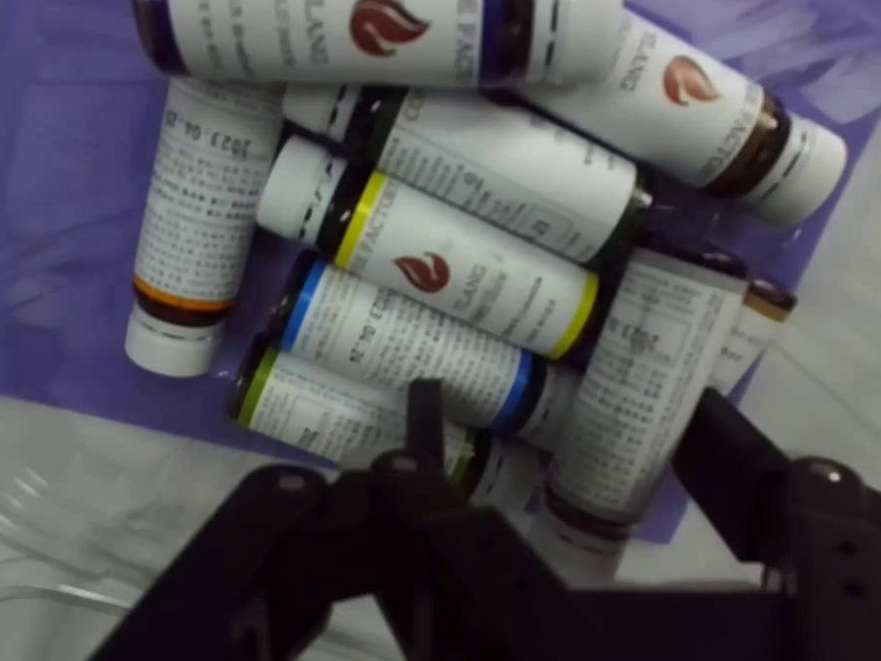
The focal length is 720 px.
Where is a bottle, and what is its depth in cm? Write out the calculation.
Pixel: (221, 117)
Edges: (145, 217), (252, 237)
Size in pixels = √((252 - 145)² + (237 - 217)²) = 109 px
True size ≈ 2.3 cm
Depth = focal length × true size / size in pixels = 720 × 2.3 / 109 = 15.2 cm
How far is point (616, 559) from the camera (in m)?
0.161
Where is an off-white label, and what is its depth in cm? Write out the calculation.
Pixel: (676, 307)
Edges: (591, 513), (693, 265)
Size in pixels = √((693 - 591)² + (513 - 265)²) = 268 px
True size ≈ 5.5 cm
Depth = focal length × true size / size in pixels = 720 × 5.5 / 268 = 14.8 cm
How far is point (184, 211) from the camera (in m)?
0.152
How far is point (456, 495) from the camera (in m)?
0.114
